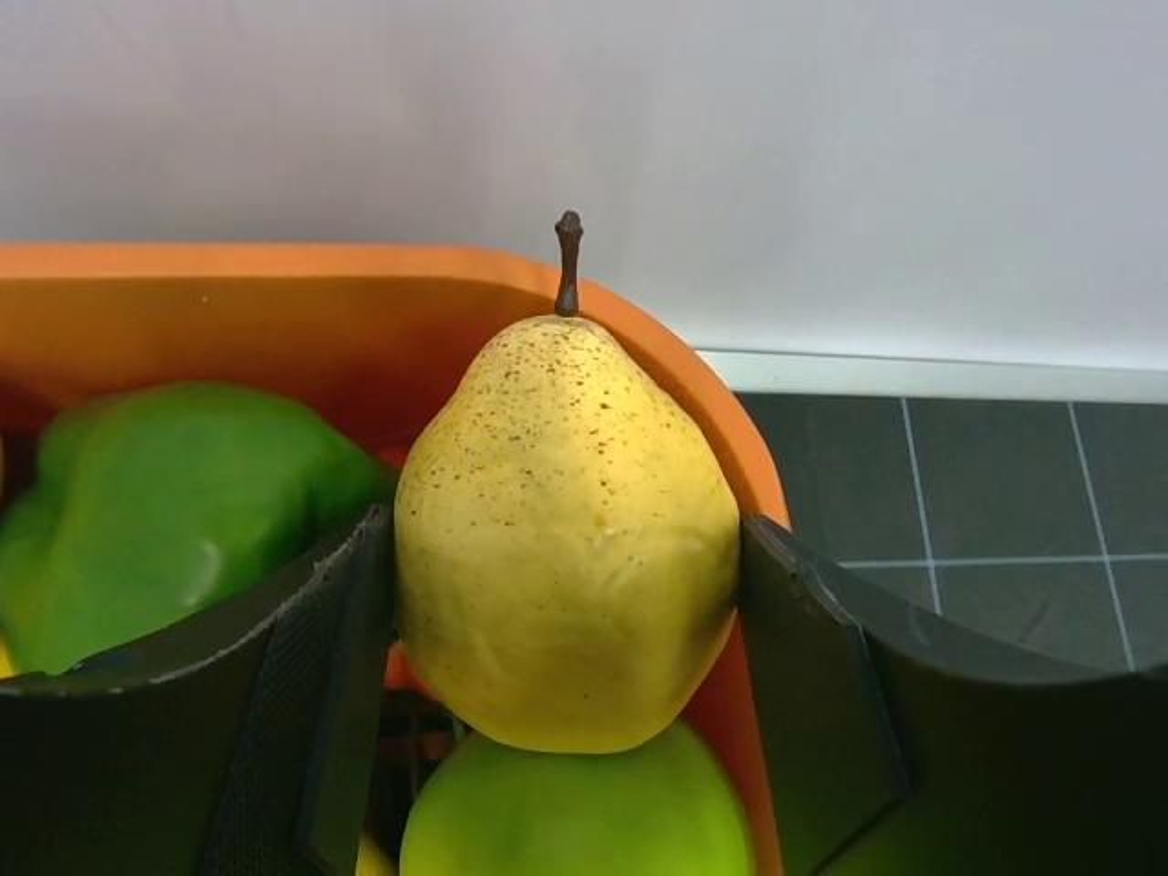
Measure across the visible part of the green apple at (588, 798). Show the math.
True span ≈ 6.6 cm
Opposite edges: (418, 798), (738, 798)
Apparent span = 738 − 418 = 320 px
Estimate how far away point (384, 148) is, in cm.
20.8
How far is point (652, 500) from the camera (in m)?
0.117
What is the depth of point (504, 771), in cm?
13.8
